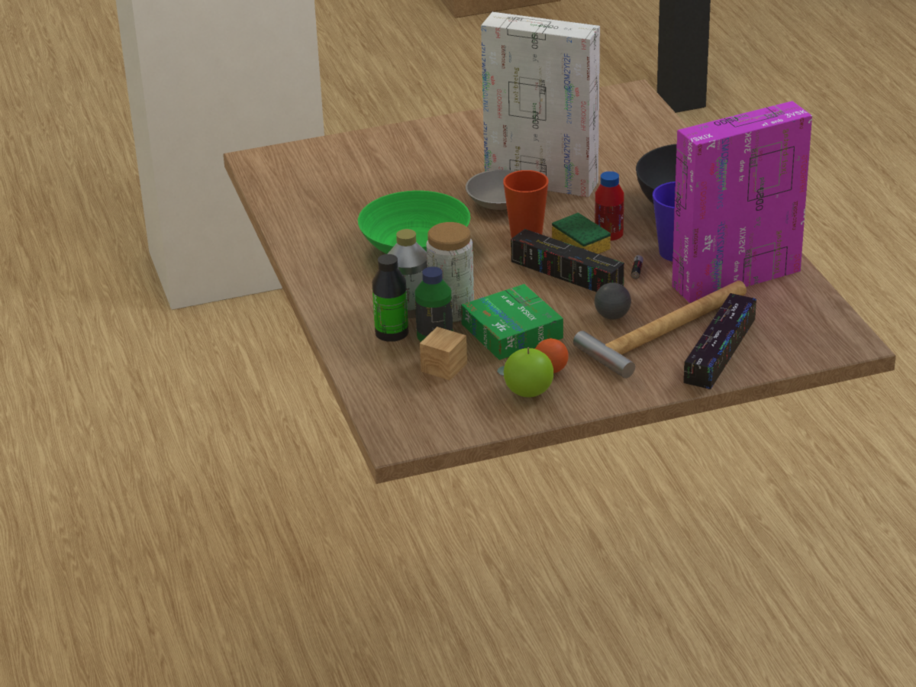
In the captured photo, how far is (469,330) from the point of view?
3.126 meters

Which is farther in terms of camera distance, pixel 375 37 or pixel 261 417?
pixel 375 37

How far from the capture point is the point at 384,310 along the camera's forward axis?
3.081 metres

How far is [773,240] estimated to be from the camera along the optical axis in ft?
10.452

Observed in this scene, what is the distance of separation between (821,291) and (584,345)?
1.360 feet

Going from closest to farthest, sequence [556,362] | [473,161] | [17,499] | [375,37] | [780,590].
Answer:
[556,362] → [473,161] → [780,590] → [17,499] → [375,37]

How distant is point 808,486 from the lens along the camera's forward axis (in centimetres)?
418.5

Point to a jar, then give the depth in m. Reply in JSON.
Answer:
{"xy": [453, 261], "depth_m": 3.082}

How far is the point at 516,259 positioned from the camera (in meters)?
3.283

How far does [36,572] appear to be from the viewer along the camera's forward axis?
4.031 m

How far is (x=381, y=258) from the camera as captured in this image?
3.062 m

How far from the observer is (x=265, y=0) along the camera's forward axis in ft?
14.655

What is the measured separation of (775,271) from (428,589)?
1094mm

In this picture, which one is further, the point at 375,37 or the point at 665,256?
the point at 375,37

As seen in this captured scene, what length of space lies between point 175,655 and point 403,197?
103.0cm

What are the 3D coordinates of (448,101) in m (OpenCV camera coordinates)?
(-0.027, -0.674, 5.669)

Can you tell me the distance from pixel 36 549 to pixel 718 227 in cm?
168.3

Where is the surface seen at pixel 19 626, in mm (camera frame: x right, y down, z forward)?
(-839, 541, 3899)
